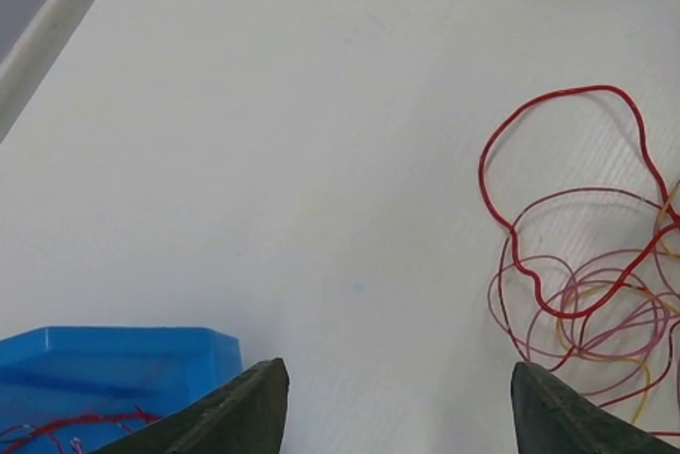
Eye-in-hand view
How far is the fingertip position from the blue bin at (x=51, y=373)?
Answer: 18.2cm
